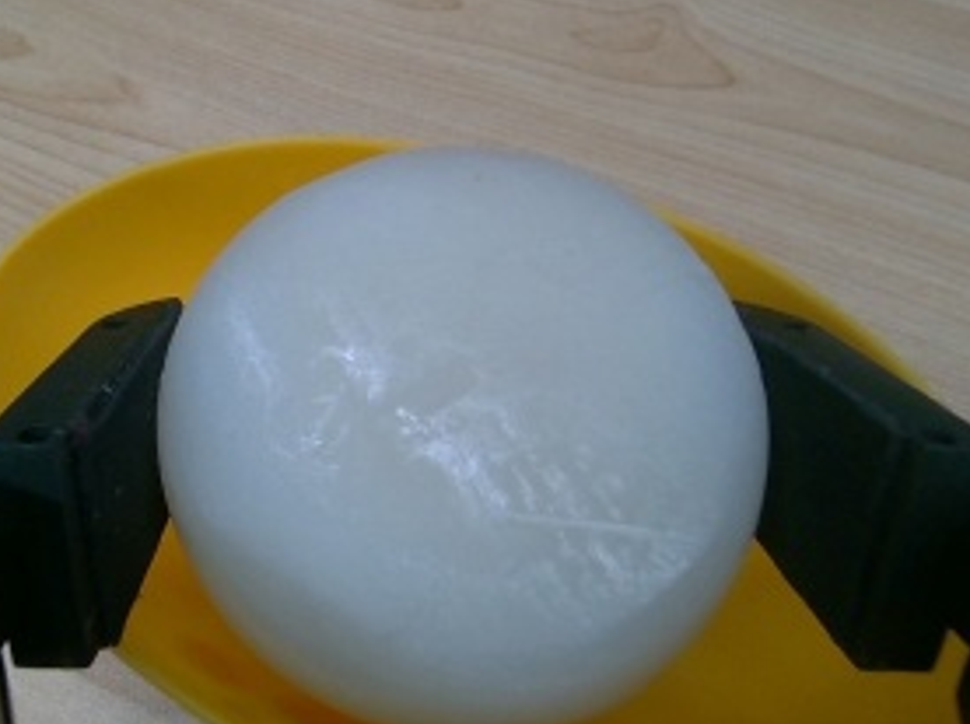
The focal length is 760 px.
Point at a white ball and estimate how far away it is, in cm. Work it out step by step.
Position in the image: (467, 424)
Endpoints: (162, 442), (765, 442)
Size in the image = 765 - 162 = 603 px
True size ≈ 6.0 cm
Distance from the camera = focal length × true size / size in the image = 760 × 6.0 / 603 = 7.6 cm
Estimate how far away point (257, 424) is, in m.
0.07
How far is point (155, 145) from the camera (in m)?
0.18
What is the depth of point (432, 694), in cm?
6.4
